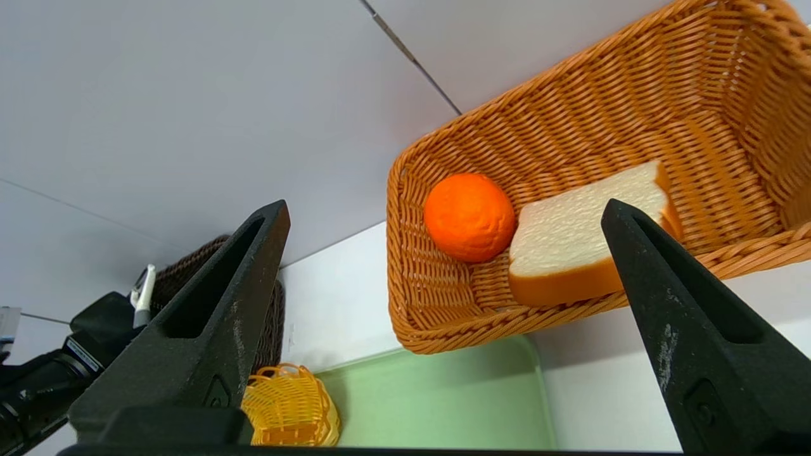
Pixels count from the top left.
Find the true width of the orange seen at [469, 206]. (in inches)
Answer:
Approx. 2.7 in.
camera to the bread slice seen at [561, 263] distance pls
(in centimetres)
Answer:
Approx. 23.9 cm.
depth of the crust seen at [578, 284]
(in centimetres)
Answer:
Approx. 22.9 cm.
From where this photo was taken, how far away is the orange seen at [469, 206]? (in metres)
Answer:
Approx. 0.328 m.
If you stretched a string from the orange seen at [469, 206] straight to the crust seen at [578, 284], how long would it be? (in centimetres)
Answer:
Approx. 12.0 cm.
